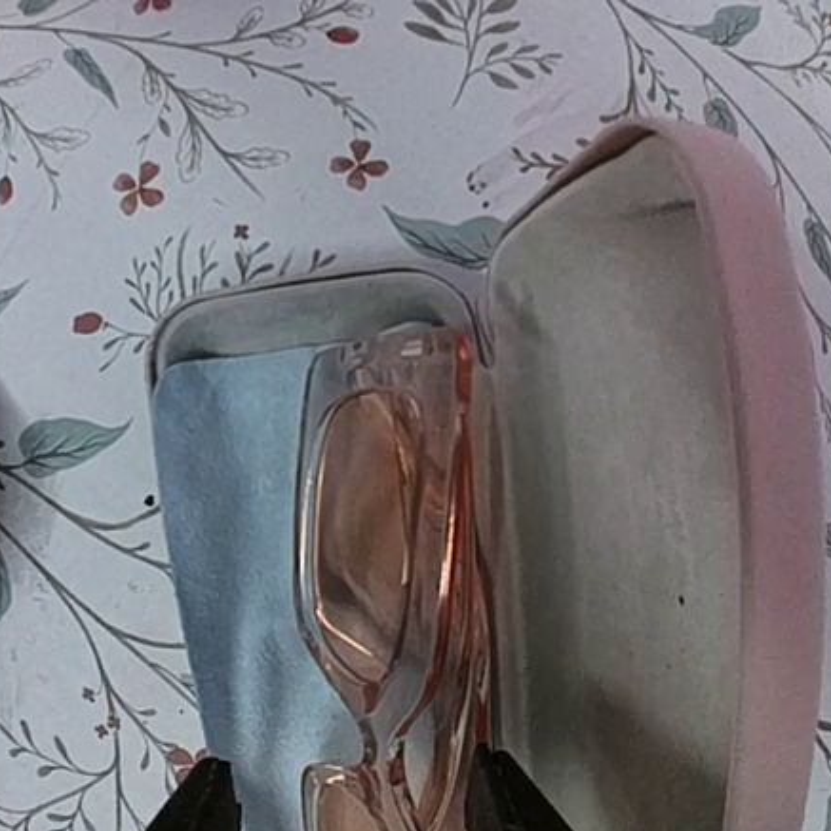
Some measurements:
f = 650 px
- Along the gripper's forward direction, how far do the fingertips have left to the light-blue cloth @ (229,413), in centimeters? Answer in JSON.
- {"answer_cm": 6}
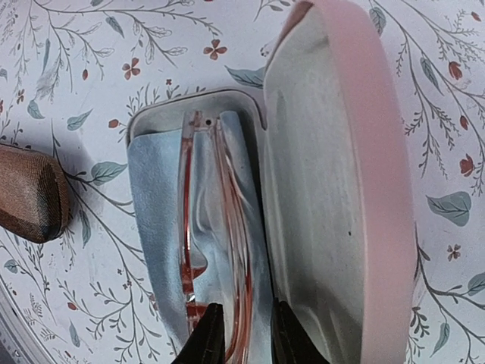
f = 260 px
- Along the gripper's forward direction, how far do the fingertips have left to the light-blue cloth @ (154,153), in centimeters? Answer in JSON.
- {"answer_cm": 6}
